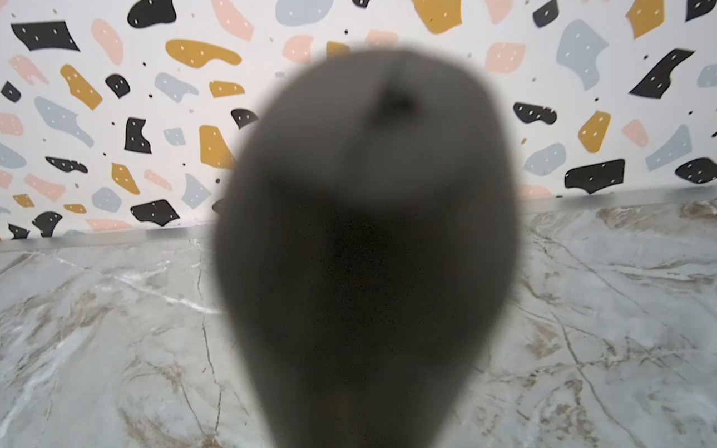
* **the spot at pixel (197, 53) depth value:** 34 centimetres
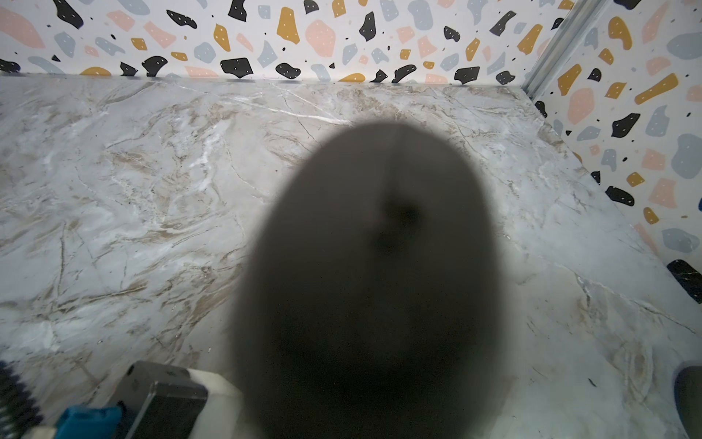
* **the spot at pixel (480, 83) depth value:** 59 centimetres
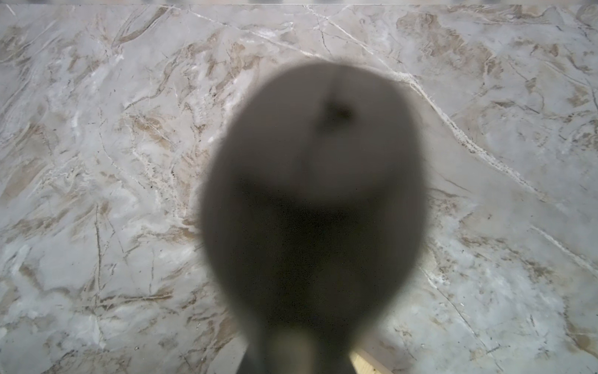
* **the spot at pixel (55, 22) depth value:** 37 centimetres
